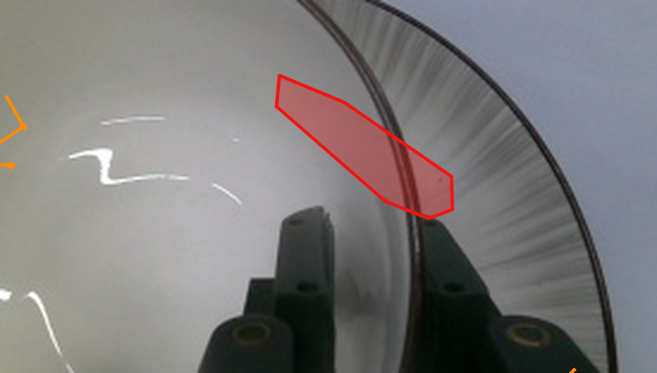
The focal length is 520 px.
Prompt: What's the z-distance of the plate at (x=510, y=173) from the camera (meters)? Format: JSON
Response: {"value_m": 0.121}

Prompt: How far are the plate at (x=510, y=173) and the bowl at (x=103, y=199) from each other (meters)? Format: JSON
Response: {"value_m": 0.102}

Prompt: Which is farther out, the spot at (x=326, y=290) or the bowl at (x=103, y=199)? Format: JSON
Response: {"value": "bowl at (x=103, y=199)"}

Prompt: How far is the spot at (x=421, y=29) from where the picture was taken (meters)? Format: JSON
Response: {"value_m": 0.125}

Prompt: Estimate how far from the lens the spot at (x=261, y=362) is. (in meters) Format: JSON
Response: {"value_m": 0.060}

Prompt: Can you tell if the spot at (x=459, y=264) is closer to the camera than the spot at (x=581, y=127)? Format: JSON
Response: {"value": true}

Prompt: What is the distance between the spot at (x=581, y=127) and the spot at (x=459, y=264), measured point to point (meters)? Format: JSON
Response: {"value_m": 0.086}

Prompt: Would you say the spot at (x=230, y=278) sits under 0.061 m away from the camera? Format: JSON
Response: {"value": false}

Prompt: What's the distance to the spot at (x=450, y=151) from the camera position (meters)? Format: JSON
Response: {"value_m": 0.130}

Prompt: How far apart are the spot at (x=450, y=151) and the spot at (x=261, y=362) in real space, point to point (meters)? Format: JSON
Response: {"value_m": 0.085}

